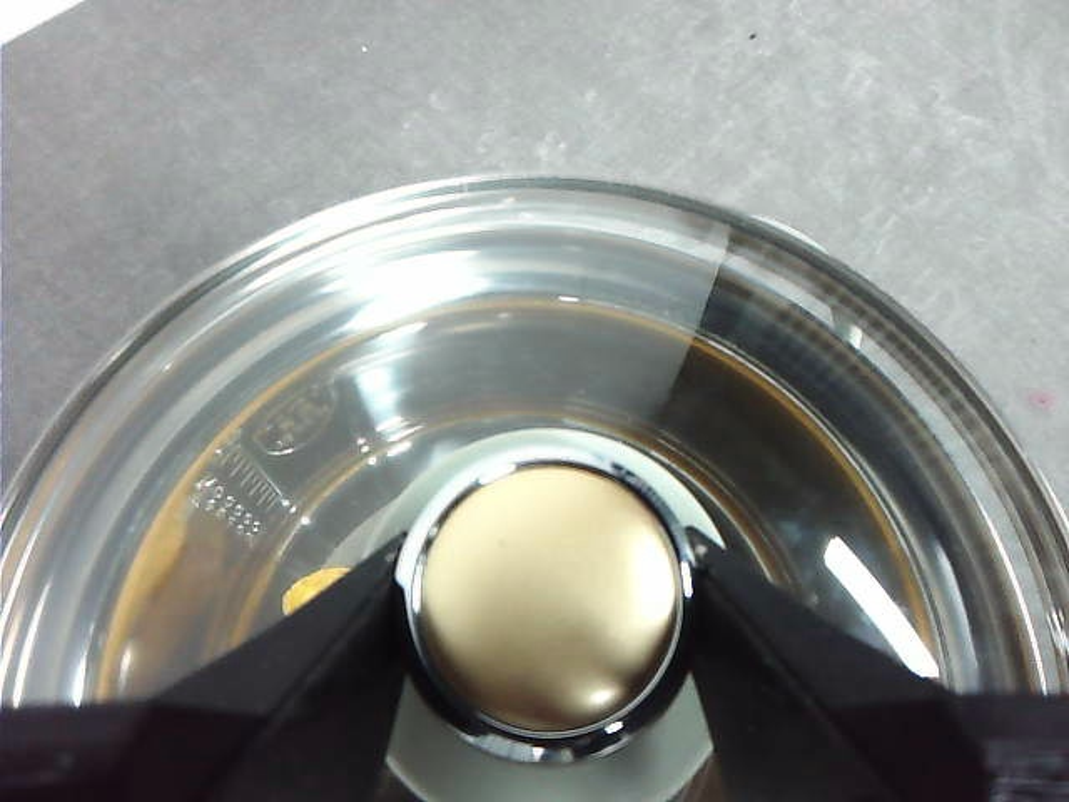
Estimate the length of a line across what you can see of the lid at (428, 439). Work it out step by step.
Actual size ≈ 21.2 cm
Endpoints: (39, 444), (1004, 432)
Size in pixels = √((1004 − 39)² + (444 − 432)²) = 965 px
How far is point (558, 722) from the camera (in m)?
0.10
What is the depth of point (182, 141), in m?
0.40
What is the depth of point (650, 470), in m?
0.12
